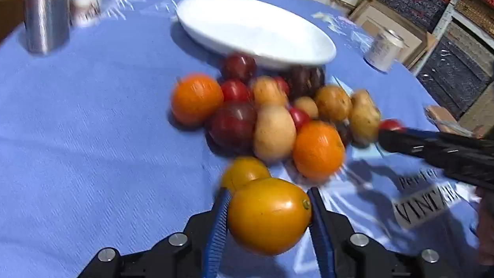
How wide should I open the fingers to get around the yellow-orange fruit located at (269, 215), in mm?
36 millimetres
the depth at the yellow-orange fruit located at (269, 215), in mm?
95 millimetres
